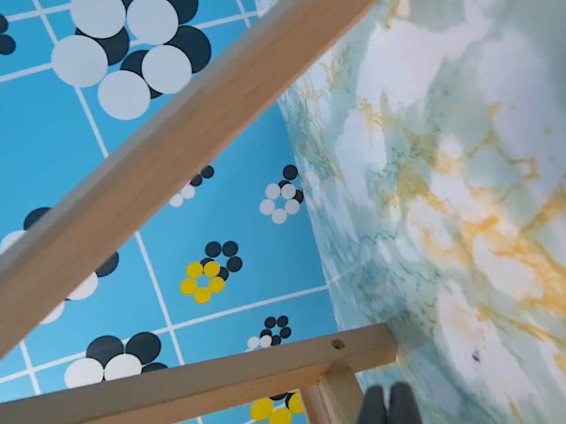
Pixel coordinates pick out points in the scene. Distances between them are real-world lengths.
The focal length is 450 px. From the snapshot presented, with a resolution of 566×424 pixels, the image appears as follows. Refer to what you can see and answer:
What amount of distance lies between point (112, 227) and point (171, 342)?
1.439 feet

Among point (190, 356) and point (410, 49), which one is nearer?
point (410, 49)

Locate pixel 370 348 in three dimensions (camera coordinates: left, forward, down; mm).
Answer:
(-49, 246, 68)

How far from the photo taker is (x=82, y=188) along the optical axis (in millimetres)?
134

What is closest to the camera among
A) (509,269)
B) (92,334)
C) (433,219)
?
(509,269)

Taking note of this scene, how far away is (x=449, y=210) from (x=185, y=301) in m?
0.43

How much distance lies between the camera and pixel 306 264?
0.55m

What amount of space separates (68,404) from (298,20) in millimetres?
187

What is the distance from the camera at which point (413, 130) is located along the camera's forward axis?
158 mm

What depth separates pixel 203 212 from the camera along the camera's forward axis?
0.52 m

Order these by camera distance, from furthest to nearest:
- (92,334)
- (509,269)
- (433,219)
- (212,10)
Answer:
(92,334)
(212,10)
(433,219)
(509,269)

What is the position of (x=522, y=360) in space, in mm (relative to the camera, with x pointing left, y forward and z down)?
(-74, 133, 43)

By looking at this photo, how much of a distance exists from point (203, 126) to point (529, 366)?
116mm

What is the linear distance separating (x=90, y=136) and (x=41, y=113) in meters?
0.04

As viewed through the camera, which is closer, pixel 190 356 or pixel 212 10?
pixel 212 10

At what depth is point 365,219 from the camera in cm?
24.7

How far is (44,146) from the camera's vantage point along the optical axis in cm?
48.5

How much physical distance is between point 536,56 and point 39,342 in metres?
0.55

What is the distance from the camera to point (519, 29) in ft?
0.29

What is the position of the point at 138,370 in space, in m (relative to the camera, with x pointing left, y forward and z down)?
(0.146, 0.548, 0.155)

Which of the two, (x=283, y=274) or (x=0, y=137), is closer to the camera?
(x=0, y=137)

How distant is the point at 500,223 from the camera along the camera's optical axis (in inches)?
4.77

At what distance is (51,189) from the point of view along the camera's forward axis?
495mm
